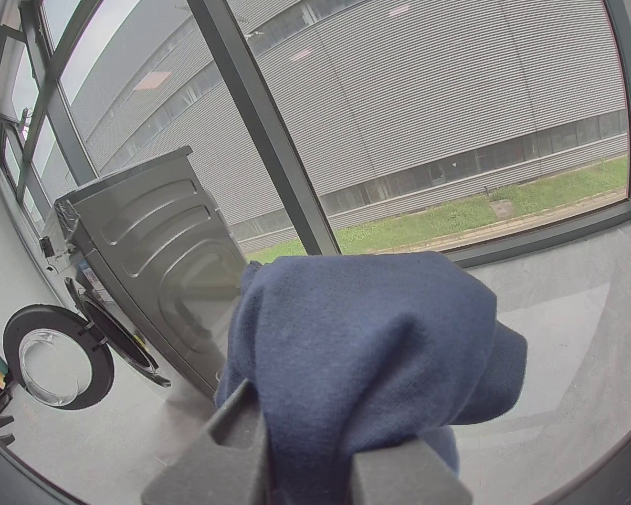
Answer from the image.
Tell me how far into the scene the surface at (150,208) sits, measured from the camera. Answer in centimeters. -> 50.5 cm
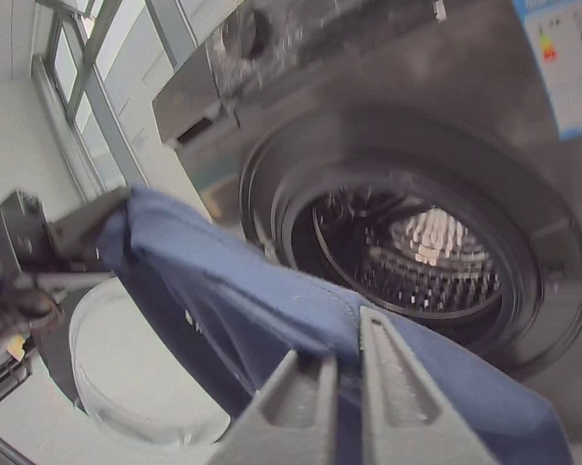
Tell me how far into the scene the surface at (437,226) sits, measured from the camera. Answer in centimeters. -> 60.2 cm
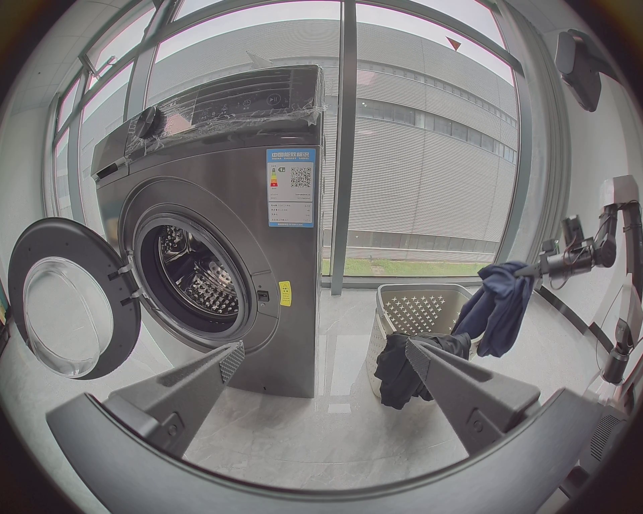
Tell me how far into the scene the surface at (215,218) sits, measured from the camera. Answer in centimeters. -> 25.4 cm
